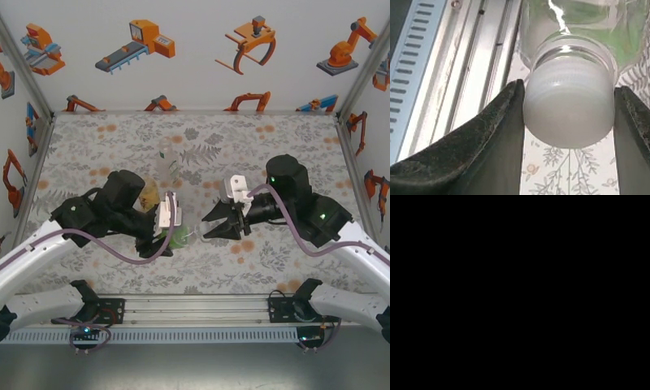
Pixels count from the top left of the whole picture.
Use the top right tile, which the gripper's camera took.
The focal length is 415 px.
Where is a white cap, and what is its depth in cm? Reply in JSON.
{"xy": [570, 93], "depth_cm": 13.3}
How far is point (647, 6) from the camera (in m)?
0.182
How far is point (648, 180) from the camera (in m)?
0.079
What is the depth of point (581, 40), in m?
0.155
